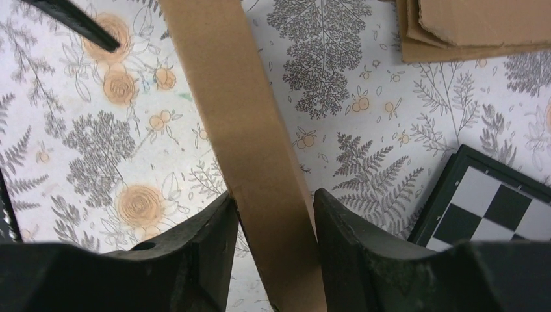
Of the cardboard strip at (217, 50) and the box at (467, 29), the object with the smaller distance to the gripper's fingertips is the cardboard strip.
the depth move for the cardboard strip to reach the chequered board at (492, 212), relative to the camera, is farther
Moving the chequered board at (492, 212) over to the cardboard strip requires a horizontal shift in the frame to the left.
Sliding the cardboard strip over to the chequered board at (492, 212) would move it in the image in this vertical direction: down.
